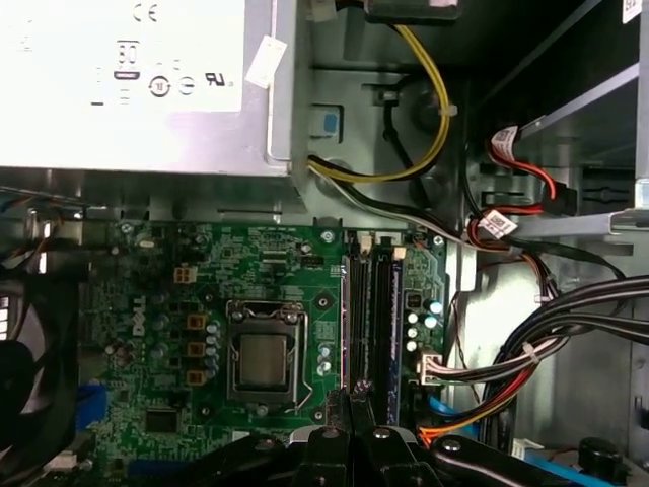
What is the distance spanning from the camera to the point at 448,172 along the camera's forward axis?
0.906 feet

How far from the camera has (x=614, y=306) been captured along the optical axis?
19.5 cm

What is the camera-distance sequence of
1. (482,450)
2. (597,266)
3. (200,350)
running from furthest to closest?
(200,350) > (597,266) > (482,450)

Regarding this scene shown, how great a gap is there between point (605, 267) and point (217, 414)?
24.8cm

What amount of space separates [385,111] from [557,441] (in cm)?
26.4

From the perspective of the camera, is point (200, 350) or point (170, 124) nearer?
point (170, 124)

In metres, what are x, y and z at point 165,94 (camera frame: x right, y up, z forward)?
(-0.048, 0.047, 0.123)

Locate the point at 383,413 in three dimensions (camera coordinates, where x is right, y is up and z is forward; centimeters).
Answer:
(3.9, -10.5, 25.5)

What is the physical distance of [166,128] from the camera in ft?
0.403

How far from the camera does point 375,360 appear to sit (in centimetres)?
25.9

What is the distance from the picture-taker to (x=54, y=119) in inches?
4.84

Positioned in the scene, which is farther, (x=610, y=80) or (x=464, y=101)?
(x=464, y=101)

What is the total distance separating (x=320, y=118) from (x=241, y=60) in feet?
0.518

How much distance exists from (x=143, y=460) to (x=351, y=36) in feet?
0.977

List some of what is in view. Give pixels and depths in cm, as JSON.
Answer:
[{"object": "motherboard", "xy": [173, 294], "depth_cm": 26.6}]

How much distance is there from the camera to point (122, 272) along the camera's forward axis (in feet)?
0.869

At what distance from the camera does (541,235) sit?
0.568 feet

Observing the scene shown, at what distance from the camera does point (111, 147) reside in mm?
123
